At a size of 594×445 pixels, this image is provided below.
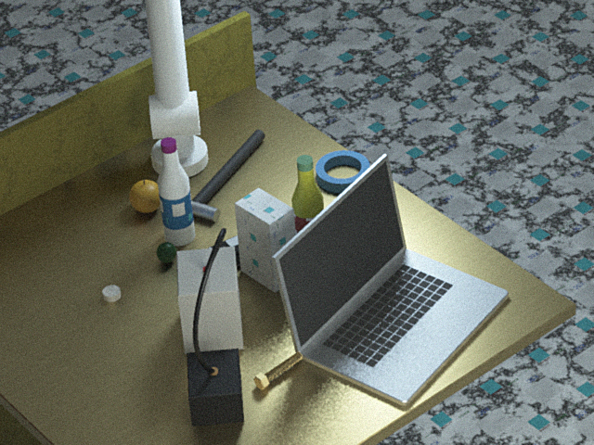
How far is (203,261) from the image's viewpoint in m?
3.580

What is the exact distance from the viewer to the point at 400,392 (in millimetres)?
3480

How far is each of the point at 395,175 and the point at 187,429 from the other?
6.082 ft

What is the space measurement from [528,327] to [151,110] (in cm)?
88.2

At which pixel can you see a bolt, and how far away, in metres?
(276, 371), 3.531 metres

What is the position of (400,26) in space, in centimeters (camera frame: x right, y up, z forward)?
(29.9, 56.7, 572.3)

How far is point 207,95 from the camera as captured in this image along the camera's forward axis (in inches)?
164.19

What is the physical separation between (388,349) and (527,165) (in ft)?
5.662

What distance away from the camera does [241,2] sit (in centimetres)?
586.8

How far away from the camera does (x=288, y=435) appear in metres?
3.432

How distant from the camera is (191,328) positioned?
11.692 ft

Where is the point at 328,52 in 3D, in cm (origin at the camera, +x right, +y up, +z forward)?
(8.9, 48.5, 564.2)

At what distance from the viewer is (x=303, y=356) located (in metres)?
3.568

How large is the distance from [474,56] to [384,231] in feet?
6.460

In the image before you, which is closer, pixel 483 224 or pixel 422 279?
pixel 422 279

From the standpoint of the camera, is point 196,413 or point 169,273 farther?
point 169,273

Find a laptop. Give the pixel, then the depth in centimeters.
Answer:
[376, 294], 368.2 centimeters

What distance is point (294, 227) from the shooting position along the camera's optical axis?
367.5 centimetres

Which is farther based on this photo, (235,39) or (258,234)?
(235,39)
